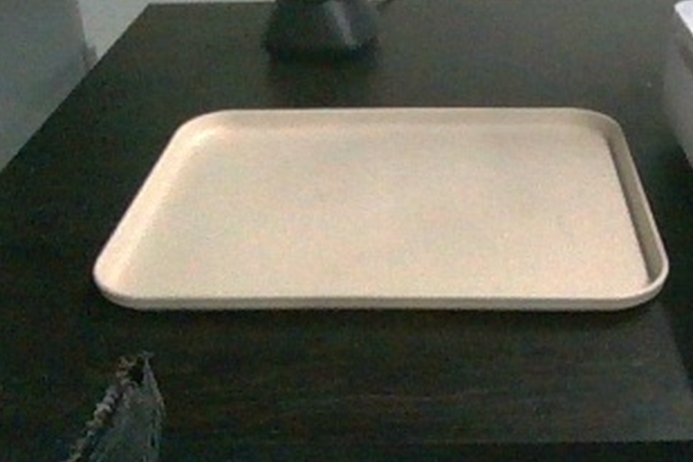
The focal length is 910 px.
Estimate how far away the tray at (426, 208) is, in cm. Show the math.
Real size ≈ 30.3 cm
Edge pixels: (128, 208), (647, 208)
Size in the image = 647 - 128 = 519 px
Depth = focal length · real size / size in the image = 910 · 30.3 / 519 = 53.1 cm
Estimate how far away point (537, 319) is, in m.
0.46
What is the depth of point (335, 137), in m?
0.63
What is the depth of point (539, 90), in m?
0.70
